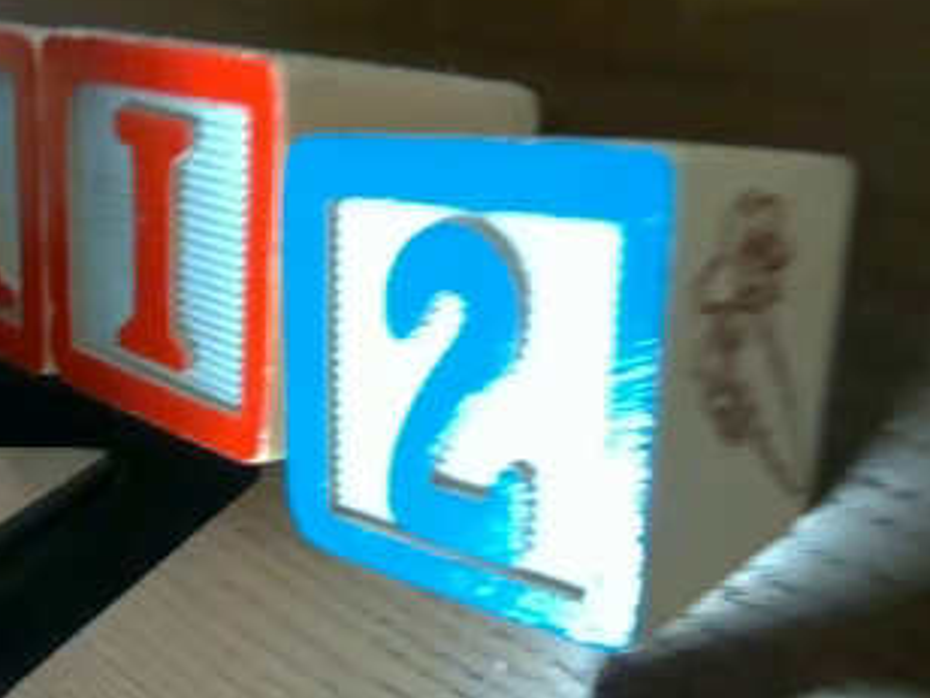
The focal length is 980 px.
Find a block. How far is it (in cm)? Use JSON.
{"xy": [566, 294], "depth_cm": 5.5}
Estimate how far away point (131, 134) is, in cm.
7.4
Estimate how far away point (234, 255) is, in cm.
7.0
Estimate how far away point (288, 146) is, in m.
0.066
